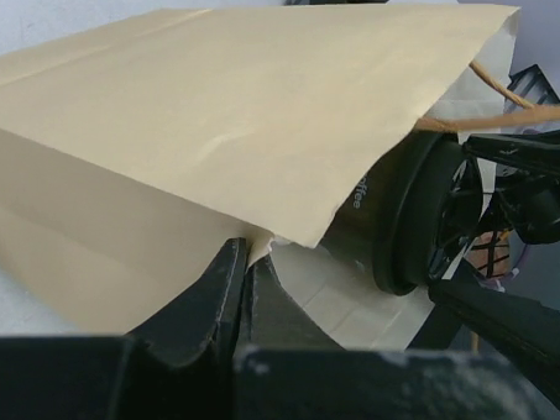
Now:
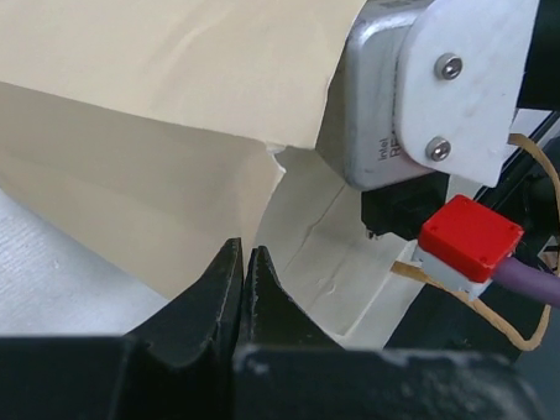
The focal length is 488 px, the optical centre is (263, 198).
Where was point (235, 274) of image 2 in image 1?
on the gripper
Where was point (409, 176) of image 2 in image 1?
moved
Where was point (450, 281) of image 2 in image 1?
moved
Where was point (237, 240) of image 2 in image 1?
on the gripper
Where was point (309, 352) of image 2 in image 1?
on the gripper
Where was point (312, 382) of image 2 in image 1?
on the gripper
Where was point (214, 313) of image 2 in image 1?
on the gripper
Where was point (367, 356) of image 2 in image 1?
on the gripper
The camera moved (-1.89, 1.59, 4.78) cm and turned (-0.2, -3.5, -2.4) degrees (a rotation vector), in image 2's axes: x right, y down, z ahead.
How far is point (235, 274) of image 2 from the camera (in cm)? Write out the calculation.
Same point in image 1: it moves with the camera, so can't triangulate
Depth ≈ 11.4 cm
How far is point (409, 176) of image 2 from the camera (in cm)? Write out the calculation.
Same point in image 1: it moved, so can't triangulate
Depth ≈ 11.7 cm
